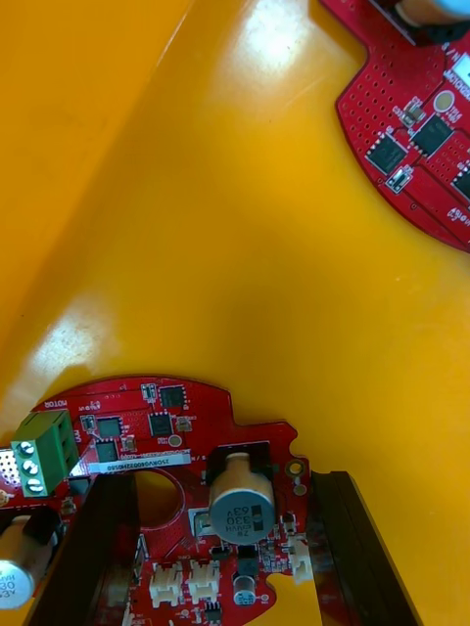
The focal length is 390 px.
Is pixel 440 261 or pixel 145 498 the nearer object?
pixel 440 261

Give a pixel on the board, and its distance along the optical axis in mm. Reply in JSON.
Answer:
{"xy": [167, 430], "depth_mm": 102}

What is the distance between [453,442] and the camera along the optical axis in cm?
11.0

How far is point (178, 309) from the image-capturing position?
94 mm

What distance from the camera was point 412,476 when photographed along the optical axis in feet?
0.378

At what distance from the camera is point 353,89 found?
0.239 feet

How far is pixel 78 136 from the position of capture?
7.9cm

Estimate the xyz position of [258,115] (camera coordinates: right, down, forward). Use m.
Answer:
(0.007, -0.038, 0.077)

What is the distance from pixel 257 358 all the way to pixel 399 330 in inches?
1.44

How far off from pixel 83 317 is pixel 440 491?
117 mm

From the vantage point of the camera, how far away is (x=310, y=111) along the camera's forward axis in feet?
0.252

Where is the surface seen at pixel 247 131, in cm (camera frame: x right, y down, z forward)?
(0.4, -3.5, 7.8)

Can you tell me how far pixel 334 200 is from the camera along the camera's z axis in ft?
0.275

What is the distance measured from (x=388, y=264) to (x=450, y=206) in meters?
0.017

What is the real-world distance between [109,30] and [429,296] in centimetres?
8.9

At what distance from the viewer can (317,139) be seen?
79 millimetres

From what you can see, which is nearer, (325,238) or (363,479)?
(325,238)
